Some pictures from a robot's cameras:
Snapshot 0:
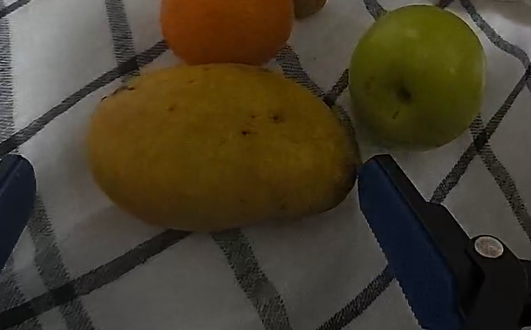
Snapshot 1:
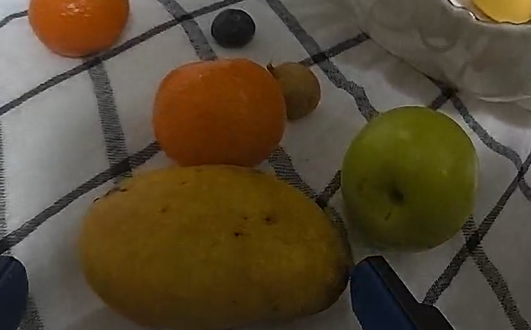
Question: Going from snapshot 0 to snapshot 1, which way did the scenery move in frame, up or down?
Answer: Down.

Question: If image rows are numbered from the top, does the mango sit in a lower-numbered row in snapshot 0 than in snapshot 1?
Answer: Yes.

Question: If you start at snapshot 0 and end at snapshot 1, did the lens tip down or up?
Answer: Up.

